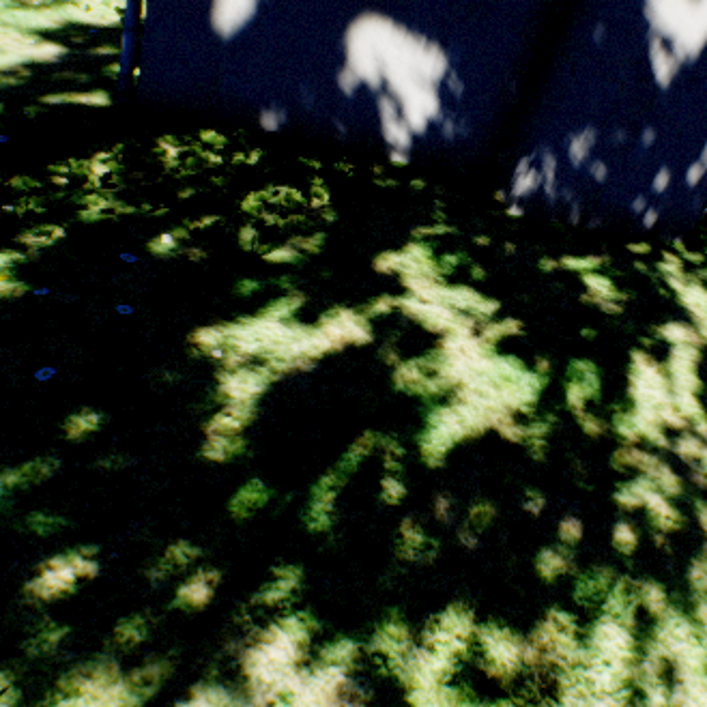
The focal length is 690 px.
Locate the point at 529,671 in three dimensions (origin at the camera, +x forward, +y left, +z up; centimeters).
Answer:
(298, -75, -128)

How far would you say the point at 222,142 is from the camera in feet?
17.6

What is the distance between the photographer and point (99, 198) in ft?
14.5

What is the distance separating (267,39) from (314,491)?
3.51m

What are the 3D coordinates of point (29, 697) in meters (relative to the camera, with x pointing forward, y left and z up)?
(2.59, 0.99, -1.05)

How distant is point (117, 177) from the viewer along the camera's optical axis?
15.5 feet

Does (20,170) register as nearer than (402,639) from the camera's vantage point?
No

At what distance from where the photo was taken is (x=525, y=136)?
568 cm

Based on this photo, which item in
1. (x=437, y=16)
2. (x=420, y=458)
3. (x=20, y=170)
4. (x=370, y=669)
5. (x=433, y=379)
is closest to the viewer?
(x=370, y=669)

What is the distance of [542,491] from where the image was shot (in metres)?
3.67

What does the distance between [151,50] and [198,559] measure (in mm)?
3774

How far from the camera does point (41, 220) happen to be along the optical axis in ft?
13.9

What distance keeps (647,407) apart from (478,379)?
121 centimetres

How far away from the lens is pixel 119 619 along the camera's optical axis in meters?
2.80

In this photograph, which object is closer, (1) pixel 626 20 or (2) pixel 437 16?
(1) pixel 626 20

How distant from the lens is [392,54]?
17.3ft

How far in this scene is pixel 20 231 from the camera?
4.13 meters

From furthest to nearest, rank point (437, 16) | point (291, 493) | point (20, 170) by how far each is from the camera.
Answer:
point (437, 16), point (20, 170), point (291, 493)

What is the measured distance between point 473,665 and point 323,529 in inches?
32.6

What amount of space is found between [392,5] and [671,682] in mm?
4676

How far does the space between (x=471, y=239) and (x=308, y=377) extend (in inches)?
84.8

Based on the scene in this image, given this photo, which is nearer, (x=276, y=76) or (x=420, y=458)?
(x=420, y=458)

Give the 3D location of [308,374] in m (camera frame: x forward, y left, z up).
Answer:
(3.87, 0.21, -0.09)
